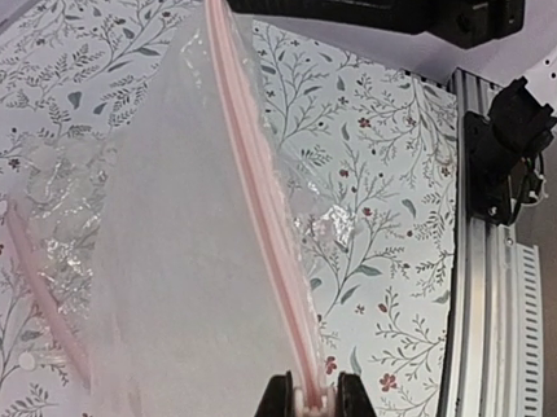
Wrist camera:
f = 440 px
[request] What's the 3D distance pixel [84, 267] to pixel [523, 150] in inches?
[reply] ~20.3 in
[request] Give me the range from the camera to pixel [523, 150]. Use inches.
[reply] ~19.0 in
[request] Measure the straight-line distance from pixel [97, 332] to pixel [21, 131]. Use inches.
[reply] ~10.5 in
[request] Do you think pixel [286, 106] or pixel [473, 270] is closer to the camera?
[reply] pixel [473, 270]
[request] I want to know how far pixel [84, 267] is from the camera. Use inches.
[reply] ~15.9 in
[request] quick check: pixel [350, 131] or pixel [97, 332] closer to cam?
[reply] pixel [97, 332]
